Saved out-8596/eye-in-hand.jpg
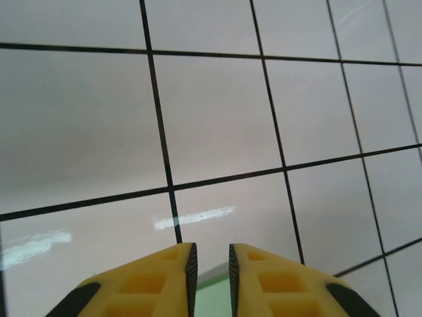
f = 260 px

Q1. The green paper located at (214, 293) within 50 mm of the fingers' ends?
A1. no

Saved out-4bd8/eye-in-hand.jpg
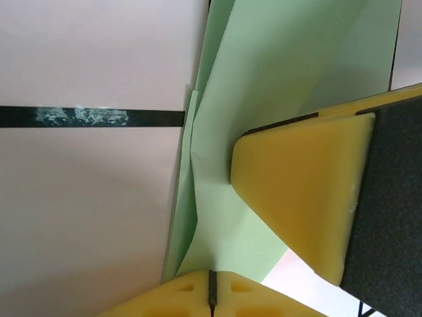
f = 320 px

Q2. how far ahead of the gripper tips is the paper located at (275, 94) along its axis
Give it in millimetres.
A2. 31 mm

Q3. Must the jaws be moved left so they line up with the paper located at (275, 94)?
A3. no

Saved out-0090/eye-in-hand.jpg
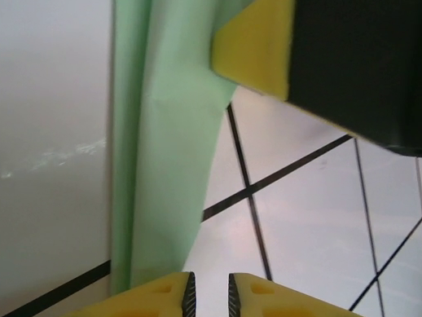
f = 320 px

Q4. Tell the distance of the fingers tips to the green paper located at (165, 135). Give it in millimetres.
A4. 50 mm

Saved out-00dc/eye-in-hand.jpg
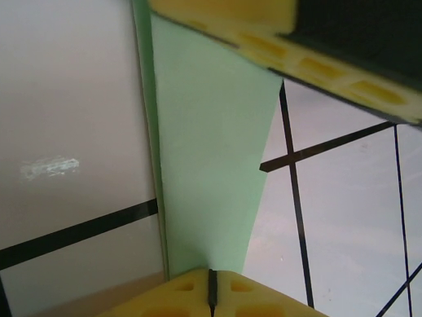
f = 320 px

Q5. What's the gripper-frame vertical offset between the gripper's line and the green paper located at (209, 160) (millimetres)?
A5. 32 mm up

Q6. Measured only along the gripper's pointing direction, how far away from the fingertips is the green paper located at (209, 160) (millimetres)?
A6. 20 mm

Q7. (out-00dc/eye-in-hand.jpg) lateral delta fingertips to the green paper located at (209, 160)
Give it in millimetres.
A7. 1 mm left

